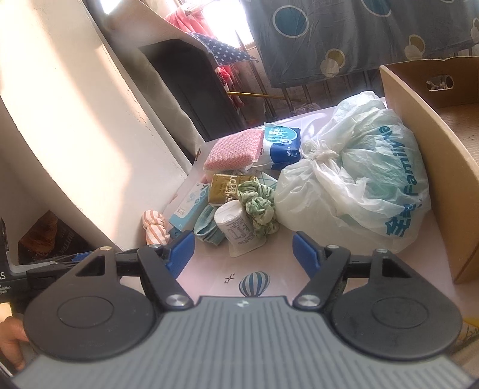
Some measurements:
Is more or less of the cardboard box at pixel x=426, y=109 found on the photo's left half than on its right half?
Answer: less
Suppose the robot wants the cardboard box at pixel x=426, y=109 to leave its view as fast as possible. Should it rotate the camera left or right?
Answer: left
